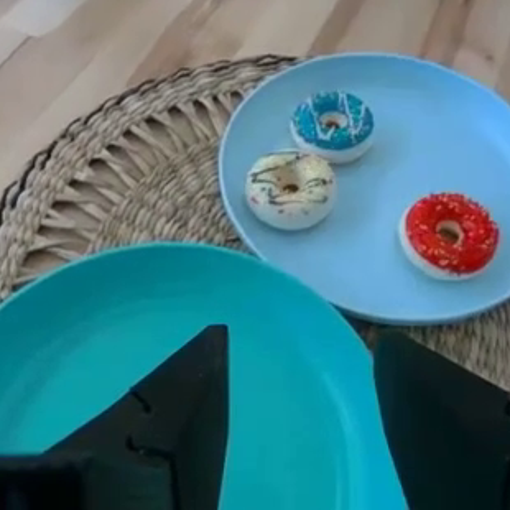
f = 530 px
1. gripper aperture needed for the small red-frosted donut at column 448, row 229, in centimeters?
4.9 centimeters
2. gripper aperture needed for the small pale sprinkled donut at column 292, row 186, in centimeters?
4.8 centimeters
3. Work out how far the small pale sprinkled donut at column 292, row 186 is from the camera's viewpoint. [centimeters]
29.8 centimeters
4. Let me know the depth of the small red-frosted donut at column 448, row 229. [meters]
0.288 meters
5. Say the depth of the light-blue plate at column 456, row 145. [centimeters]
32.9 centimeters
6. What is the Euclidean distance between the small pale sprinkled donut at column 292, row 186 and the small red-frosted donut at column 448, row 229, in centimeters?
8.8 centimeters
